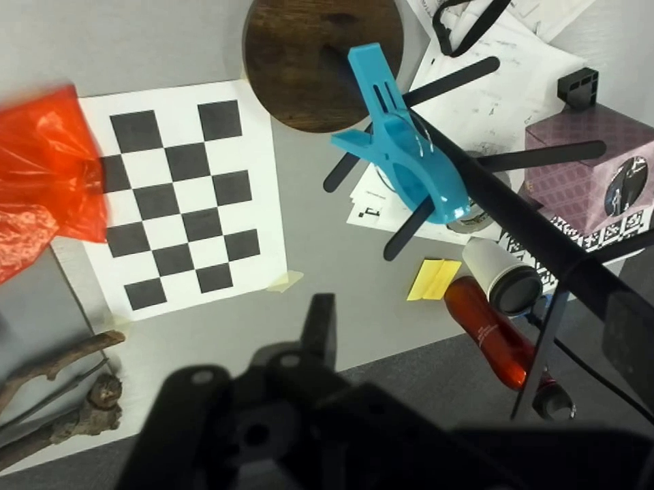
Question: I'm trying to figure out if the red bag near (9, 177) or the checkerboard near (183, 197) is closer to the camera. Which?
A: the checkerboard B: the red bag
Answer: B: the red bag

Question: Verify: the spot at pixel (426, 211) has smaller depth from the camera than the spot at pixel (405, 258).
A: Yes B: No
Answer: A: Yes

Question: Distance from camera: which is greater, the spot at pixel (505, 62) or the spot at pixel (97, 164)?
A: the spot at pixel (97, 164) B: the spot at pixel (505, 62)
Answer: B: the spot at pixel (505, 62)

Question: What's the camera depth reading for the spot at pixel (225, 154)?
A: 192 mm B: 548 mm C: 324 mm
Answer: B: 548 mm

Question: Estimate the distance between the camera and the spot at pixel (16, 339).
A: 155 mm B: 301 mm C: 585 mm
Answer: C: 585 mm

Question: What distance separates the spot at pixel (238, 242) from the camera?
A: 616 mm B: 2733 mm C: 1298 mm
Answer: A: 616 mm

